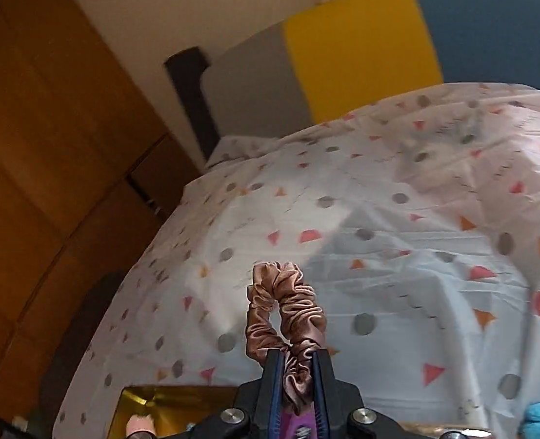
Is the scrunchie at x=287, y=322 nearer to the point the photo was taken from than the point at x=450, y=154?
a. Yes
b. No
a.
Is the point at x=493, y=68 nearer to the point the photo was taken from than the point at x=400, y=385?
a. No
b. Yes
a.
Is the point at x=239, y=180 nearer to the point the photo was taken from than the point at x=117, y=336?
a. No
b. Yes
a.
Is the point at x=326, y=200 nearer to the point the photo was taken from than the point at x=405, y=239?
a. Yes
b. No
b.
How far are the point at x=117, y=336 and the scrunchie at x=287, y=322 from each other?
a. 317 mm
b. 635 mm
b.
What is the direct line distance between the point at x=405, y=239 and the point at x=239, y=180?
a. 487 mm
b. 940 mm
a.
